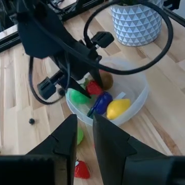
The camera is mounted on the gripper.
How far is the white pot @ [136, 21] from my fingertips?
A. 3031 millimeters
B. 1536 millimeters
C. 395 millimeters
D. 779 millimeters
C.
